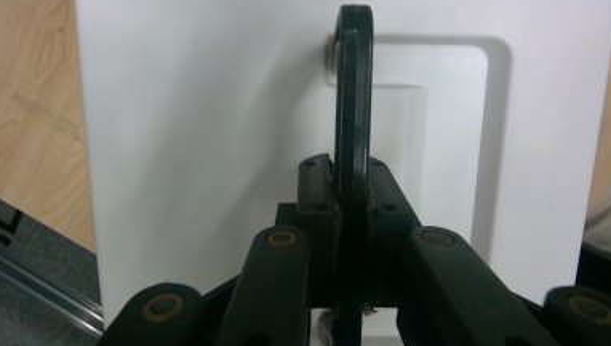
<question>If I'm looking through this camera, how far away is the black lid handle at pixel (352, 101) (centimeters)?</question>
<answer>Roughly 8.1 cm.</answer>
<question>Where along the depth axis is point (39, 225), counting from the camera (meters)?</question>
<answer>Roughly 1.005 m.</answer>
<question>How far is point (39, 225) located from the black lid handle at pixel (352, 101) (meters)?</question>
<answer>Roughly 1.224 m.</answer>
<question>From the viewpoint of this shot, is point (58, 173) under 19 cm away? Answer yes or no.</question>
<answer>No.</answer>
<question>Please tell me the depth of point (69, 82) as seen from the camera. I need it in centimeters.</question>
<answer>Roughly 26.3 cm.</answer>
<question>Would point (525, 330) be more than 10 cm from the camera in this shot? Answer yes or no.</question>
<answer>No.</answer>
